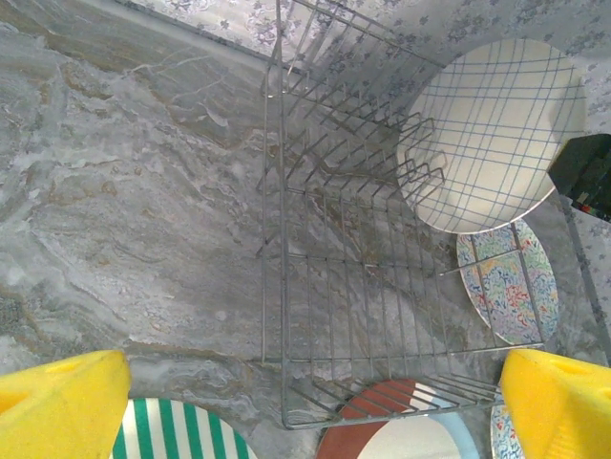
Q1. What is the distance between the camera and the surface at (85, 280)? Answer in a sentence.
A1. The depth of the surface at (85, 280) is 33.0 centimeters.

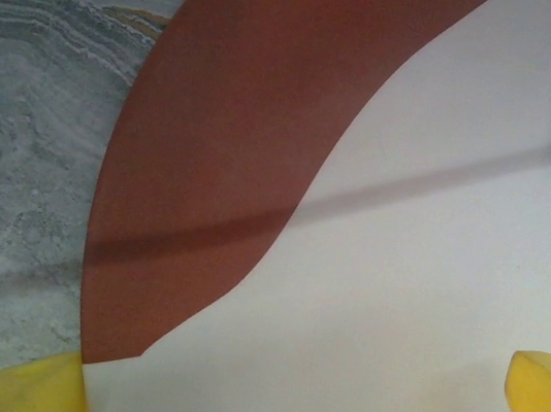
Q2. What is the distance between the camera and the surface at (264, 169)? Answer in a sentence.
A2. The depth of the surface at (264, 169) is 9.9 centimeters.

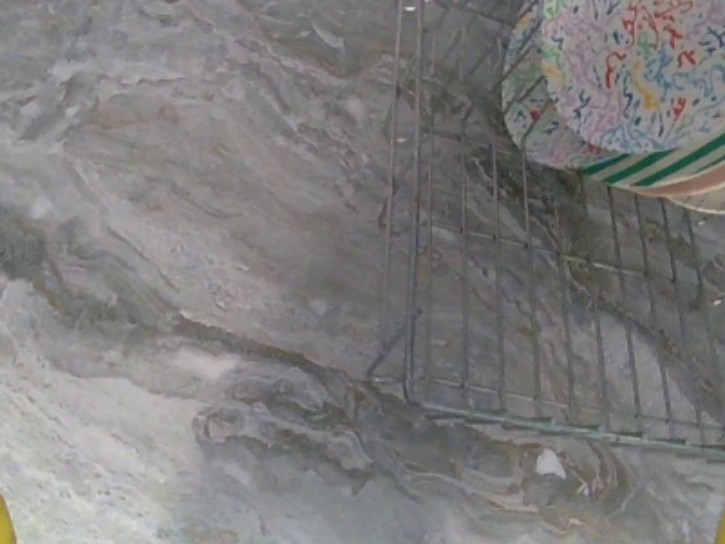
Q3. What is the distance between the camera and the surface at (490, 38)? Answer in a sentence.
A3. The depth of the surface at (490, 38) is 63.0 centimeters.

